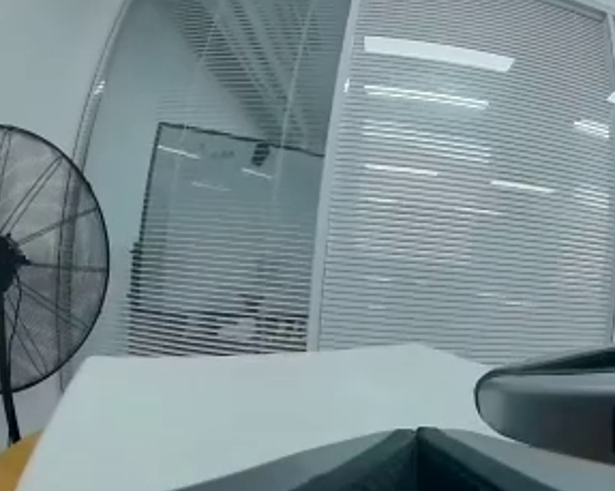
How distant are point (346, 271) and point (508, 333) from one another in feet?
1.890

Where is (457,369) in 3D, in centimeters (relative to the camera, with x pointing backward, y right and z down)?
(-32.6, 16.6, 14.6)

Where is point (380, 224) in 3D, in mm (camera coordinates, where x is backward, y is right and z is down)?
(-995, 225, -69)

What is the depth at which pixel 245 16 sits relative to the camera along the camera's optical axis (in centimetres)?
119.1

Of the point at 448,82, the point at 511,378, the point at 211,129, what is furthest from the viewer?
the point at 211,129

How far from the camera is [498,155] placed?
0.925m

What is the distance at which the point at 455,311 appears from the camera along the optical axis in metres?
0.925

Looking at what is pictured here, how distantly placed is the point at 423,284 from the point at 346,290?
0.802 feet

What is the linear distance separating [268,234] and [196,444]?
94.5 cm

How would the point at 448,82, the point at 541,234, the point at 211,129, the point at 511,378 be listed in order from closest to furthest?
the point at 511,378 < the point at 541,234 < the point at 448,82 < the point at 211,129

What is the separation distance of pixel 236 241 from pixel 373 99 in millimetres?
662

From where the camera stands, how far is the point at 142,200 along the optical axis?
1236 millimetres

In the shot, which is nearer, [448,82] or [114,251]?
[448,82]

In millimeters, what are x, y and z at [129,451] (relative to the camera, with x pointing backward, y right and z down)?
(-159, -104, 109)

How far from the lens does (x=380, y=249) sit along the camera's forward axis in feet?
3.246

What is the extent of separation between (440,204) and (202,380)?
886 millimetres

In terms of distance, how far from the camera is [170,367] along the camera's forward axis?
0.989ft

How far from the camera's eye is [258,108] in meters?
1.146

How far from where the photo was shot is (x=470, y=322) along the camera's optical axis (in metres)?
0.912

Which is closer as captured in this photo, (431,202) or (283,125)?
(431,202)

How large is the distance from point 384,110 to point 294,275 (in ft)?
2.044

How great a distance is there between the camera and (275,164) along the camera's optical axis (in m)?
1.117

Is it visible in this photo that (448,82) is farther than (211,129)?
No
